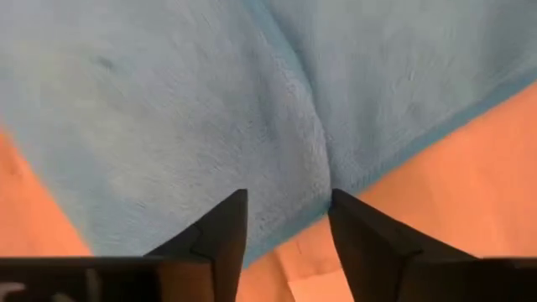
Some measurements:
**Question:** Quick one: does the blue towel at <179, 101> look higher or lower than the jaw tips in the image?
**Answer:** In the image, the blue towel at <179, 101> appears higher than the jaw tips.

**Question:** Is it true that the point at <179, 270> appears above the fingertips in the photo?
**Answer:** No.

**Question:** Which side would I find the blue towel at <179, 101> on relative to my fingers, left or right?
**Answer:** Pretty sure it's left.

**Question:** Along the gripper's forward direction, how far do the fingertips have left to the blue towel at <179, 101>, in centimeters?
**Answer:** Still 3.6 centimeters.

